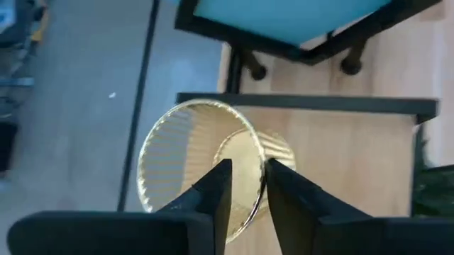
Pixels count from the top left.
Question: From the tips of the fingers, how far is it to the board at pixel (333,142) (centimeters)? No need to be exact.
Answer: 12 cm

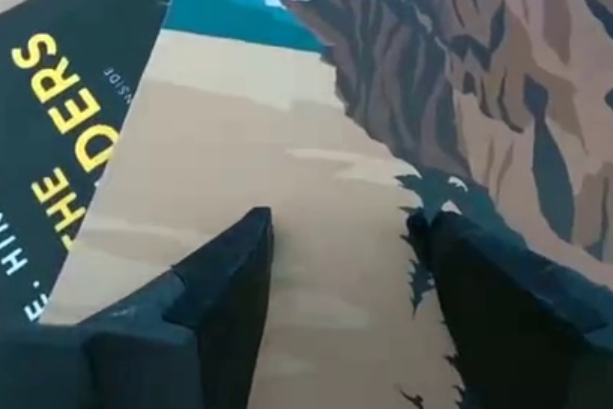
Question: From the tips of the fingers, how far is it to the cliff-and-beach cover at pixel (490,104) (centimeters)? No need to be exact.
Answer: 6 cm

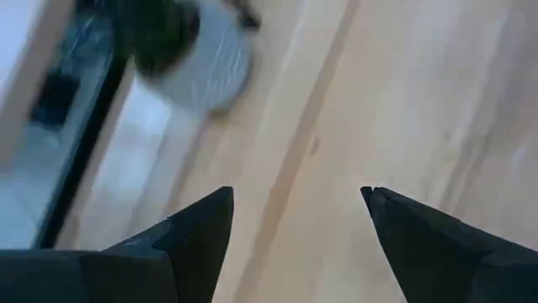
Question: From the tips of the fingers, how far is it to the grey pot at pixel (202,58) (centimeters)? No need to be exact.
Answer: 16 cm

